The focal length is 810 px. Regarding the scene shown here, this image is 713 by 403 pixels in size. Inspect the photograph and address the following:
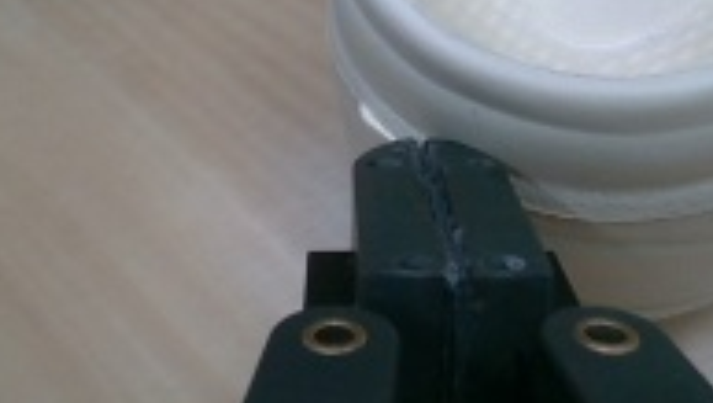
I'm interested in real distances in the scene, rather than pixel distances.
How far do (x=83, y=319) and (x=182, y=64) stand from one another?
0.062 meters

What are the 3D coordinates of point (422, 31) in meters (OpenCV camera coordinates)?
(0.009, -0.023, 0.107)

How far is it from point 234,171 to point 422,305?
96 millimetres

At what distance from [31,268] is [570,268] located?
0.354ft

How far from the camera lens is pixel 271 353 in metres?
0.070

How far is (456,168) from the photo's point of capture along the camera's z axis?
0.098m

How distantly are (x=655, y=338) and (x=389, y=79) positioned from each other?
60 millimetres

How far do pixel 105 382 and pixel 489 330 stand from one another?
9.7 cm

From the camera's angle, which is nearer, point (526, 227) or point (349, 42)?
point (526, 227)

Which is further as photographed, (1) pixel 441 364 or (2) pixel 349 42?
(2) pixel 349 42

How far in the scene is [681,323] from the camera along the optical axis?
0.132 metres

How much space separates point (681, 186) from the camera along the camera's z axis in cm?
10.3

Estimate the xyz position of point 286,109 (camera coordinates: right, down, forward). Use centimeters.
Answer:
(-1.5, -2.0, 17.4)

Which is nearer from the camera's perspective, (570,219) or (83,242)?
(570,219)

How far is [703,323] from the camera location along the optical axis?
0.135 meters

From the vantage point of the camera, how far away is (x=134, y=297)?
0.158 m

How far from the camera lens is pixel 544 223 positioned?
4.51 inches

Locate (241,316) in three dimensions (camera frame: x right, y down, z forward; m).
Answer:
(-0.022, 0.022, 0.154)

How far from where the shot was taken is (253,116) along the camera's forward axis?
17.4cm

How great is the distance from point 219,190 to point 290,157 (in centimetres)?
1.6

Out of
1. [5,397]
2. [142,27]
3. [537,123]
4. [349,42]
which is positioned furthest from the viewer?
[142,27]

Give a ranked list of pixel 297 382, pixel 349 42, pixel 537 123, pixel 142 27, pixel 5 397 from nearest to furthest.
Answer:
pixel 297 382 → pixel 537 123 → pixel 349 42 → pixel 5 397 → pixel 142 27

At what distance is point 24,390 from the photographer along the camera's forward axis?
0.153 meters
